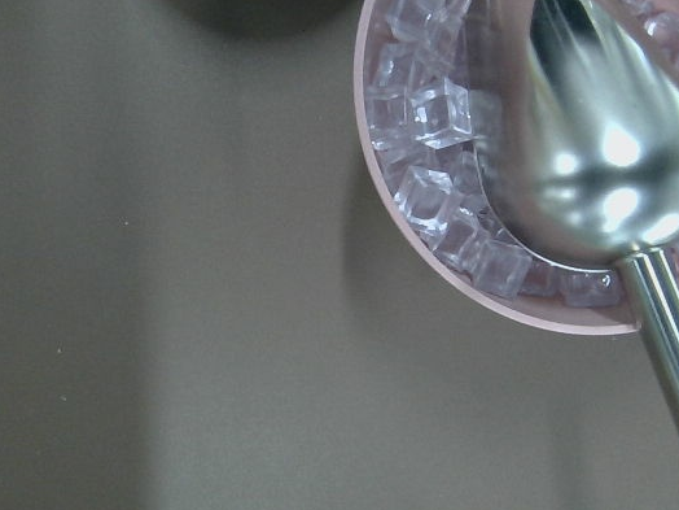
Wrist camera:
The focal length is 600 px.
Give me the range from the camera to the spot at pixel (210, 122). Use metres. About 0.319 m.
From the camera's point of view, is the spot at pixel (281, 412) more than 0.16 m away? Yes.
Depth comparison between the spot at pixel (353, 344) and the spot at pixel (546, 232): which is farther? The spot at pixel (353, 344).
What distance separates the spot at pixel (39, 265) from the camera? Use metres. About 0.310 m.
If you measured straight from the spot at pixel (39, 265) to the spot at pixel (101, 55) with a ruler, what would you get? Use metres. About 0.115 m.
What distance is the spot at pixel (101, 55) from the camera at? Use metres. About 0.313 m.
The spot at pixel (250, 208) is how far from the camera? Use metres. About 0.322 m.
